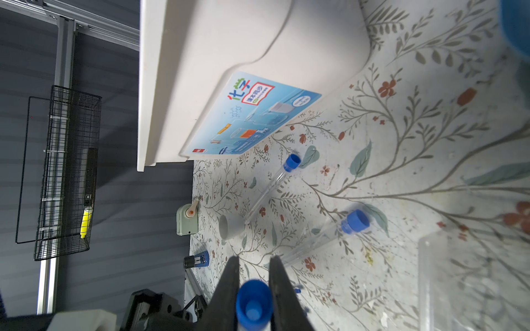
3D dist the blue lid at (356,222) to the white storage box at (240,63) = 14.8 centimeters
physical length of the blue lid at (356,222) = 2.3 centimeters
